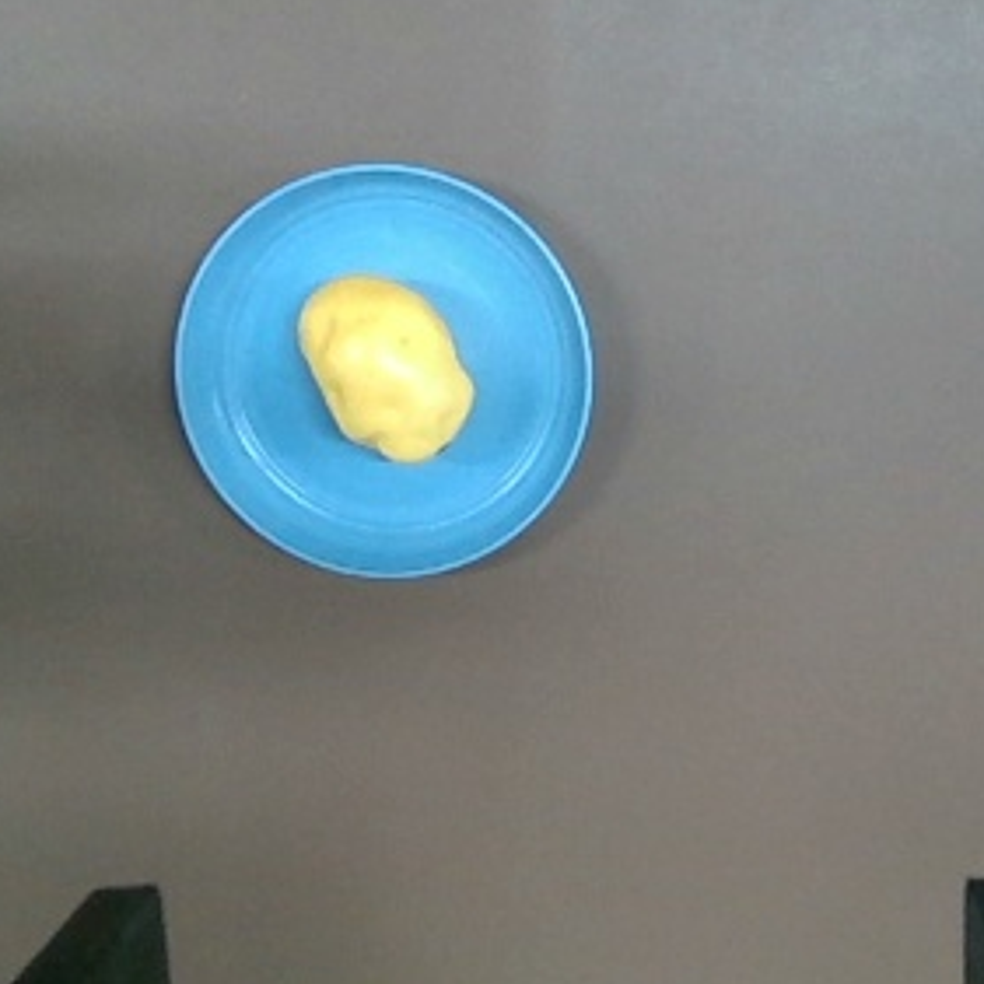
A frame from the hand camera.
Before I do anything, I need to know how wide the blue plate is. Report lengths in inches. Round it. Return JSON.
Answer: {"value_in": 8}
